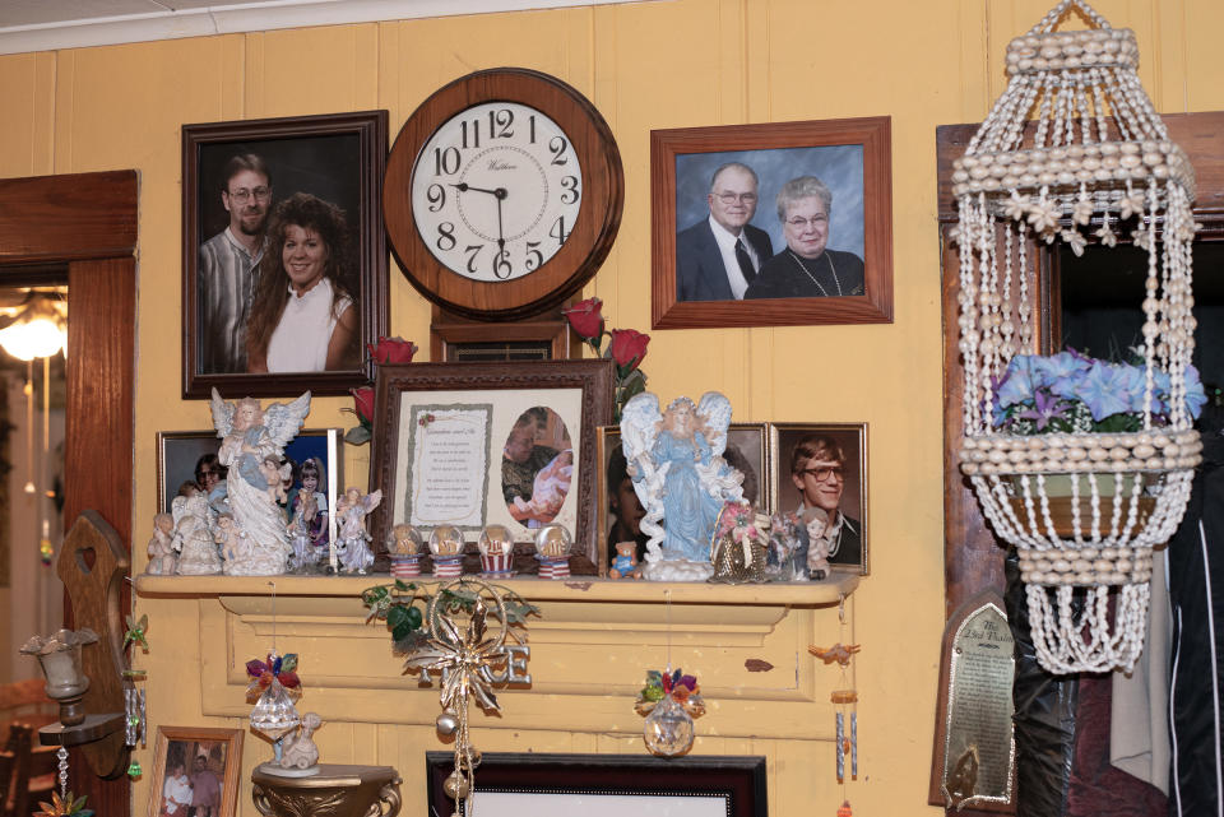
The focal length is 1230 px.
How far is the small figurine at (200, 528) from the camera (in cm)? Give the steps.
Edges: (194, 491), (202, 575)
Real size ≈ 16.0 cm
Apparent size = √((202 − 194)² + (575 − 491)²) = 84 px
Depth = focal length × real size ÷ apparent size = 1230 × 16.0 ÷ 84 = 234.3 cm
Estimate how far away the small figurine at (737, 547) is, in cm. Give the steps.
Edges: (740, 501), (740, 582)
Real size ≈ 13.4 cm
Apparent size = 582 − 501 = 81 px
Depth = focal length × real size ÷ apparent size = 1230 × 13.4 ÷ 81 = 203.5 cm
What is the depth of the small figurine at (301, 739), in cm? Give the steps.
Edges: (306, 713), (301, 770)
Real size ≈ 10.6 cm
Apparent size = √((306 − 301)² + (770 − 713)²) = 57 px
Depth = focal length × real size ÷ apparent size = 1230 × 10.6 ÷ 57 = 228.7 cm
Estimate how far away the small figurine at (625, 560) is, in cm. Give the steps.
Edges: (623, 541), (623, 577)
Real size ≈ 6.2 cm
Apparent size = 577 − 541 = 36 px
Depth = focal length × real size ÷ apparent size = 1230 × 6.2 ÷ 36 = 211.8 cm
